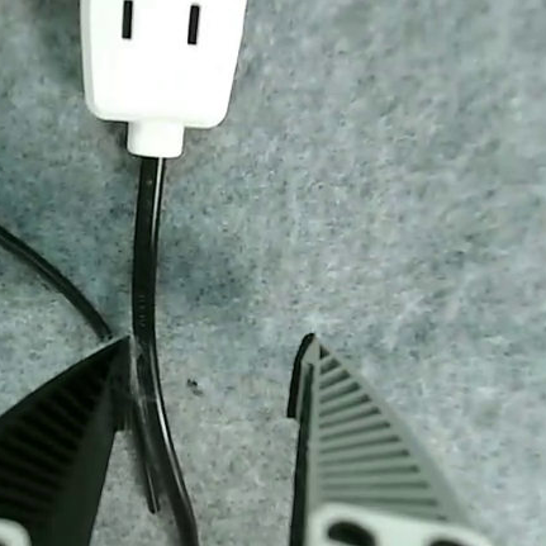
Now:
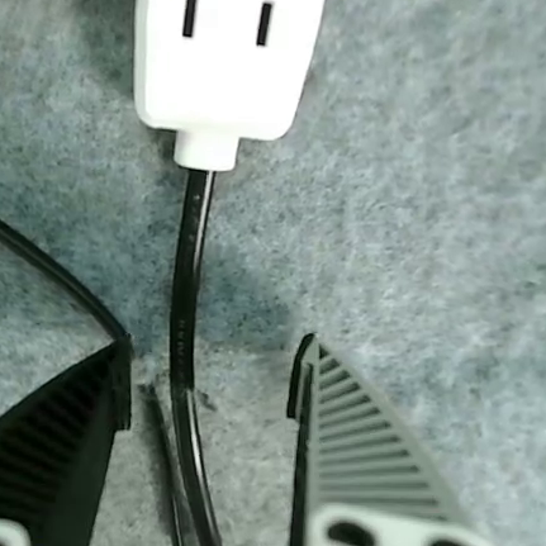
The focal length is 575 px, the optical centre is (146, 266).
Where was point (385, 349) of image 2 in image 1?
[331, 316]
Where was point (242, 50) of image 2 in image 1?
[175, 48]
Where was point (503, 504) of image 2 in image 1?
[447, 459]
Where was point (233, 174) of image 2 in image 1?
[184, 160]
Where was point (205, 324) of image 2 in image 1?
[166, 300]
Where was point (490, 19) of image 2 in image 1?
[407, 13]
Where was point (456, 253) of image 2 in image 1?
[389, 228]
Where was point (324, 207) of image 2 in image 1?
[268, 188]
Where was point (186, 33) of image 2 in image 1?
[126, 35]
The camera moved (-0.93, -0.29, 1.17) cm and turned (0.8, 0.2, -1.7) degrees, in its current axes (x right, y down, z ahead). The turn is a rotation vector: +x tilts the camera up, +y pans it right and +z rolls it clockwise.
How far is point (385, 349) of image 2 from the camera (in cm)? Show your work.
In image 1: (331, 316)
Lens distortion: small
Corrected for the turn = (331, 316) rotated by (-0.8, -0.2, 1.7) degrees = (327, 329)
Shift in x = 327 - 385 = -58 px
Pixels from centre = 327 - 146 = 181 px
Depth = (focal length * move right - pixels from centre * move ahead) / shift = (575 * (-0.93) - 181 * 1.17) / (-58) = (-534.75 - 211.77) / (-58) = -746.52 / (-58) = 12.9 cm
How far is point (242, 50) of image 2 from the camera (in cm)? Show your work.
In image 1: (175, 48)
Lens distortion: small
Corrected for the turn = (175, 48) rotated by (-0.8, -0.2, 1.7) degrees = (179, 58)
Shift in x = 179 - 242 = -63 px
Pixels from centre = 179 - 146 = 33 px
Depth = (focal length * move right - pixels from centre * move ahead) / shift = (575 * (-0.93) - 33 * 1.17) / (-63) = (-534.75 - 38.61) / (-63) = -573.36 / (-63) = 9.1 cm
